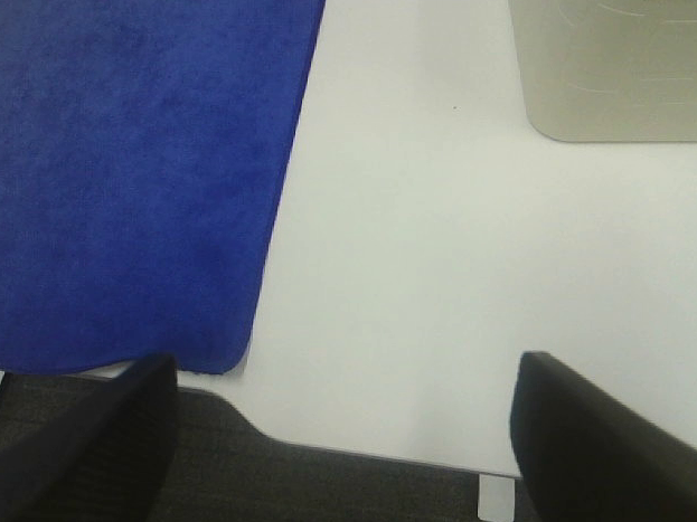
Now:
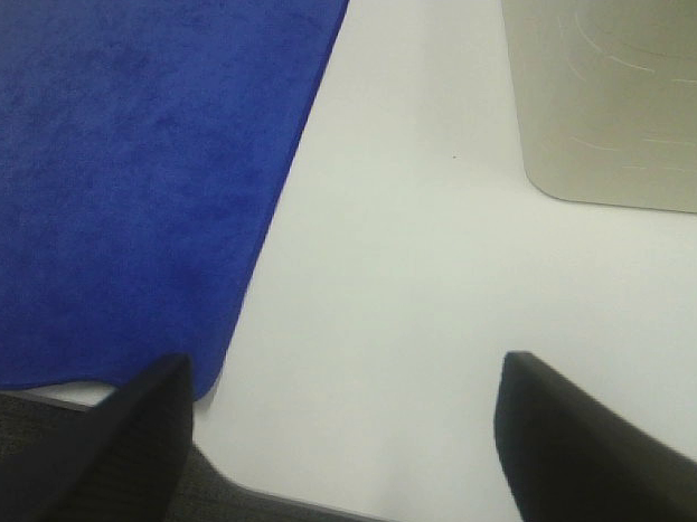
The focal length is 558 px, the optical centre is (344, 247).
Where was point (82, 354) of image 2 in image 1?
[124, 336]
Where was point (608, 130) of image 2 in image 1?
[603, 73]
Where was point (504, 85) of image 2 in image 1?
[502, 23]
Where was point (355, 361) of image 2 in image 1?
[371, 321]
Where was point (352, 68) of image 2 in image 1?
[347, 23]
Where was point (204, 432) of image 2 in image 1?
[240, 395]
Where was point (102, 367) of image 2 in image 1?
[144, 345]
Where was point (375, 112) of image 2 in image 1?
[373, 68]
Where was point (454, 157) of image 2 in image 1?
[455, 107]
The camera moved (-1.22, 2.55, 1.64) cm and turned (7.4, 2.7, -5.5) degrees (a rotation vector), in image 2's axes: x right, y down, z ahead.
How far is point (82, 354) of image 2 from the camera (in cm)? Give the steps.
Same point in image 1: (124, 336)
Lens distortion: small
Without the rotation = (124, 336) rotated by (-7.4, -2.7, 5.5) degrees = (75, 390)
Parallax in y = 390 - 354 = 36 px
Pixels from centre = 390 - 247 = 143 px
Depth = (focal length * move down - pixels from centre * move ahead) / parallax = (558 * 2.55 - 143 * 1.64) / 36 = (1422.9 - 234.52) / 36 = 1188.38 / 36 = 33.0 cm
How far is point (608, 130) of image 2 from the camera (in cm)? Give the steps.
Same point in image 1: (603, 73)
Lens distortion: small
Without the rotation = (603, 73) rotated by (-7.4, -2.7, 5.5) degrees = (576, 175)
Parallax in y = 175 - 130 = 45 px
Pixels from centre = 175 - 247 = -72 px
Depth = (focal length * move down - pixels from centre * move ahead) / parallax = (558 * 2.55 - (-72) * 1.64) / 45 = (1422.9 - (-118.08)) / 45 = 1540.98 / 45 = 34.2 cm
